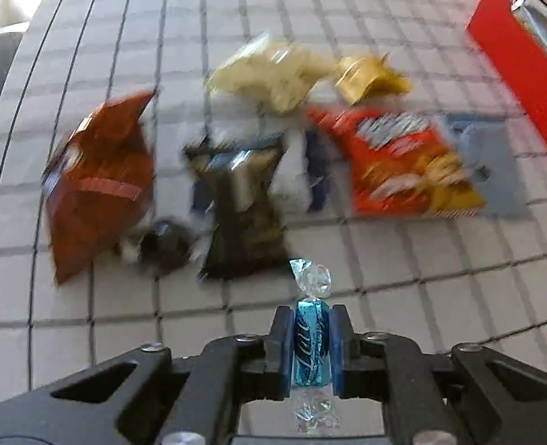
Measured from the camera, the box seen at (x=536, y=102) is 0.335 meters away.
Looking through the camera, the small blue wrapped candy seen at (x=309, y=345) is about 0.126 meters away.
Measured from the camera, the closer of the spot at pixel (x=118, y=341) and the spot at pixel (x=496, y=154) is the spot at pixel (x=118, y=341).
